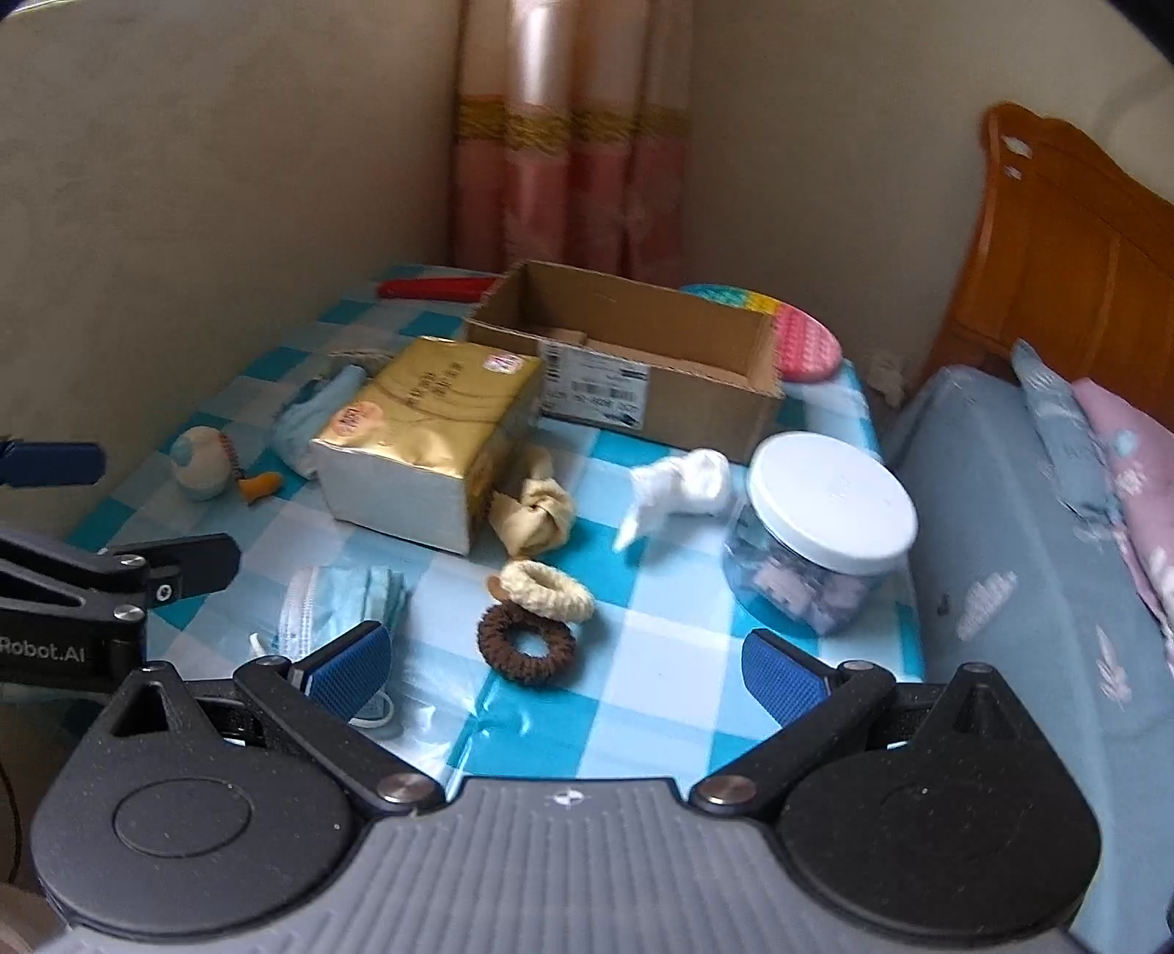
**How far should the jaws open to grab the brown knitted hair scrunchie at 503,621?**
Around 4.6 cm.

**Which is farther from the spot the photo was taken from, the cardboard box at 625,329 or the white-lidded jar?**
The cardboard box.

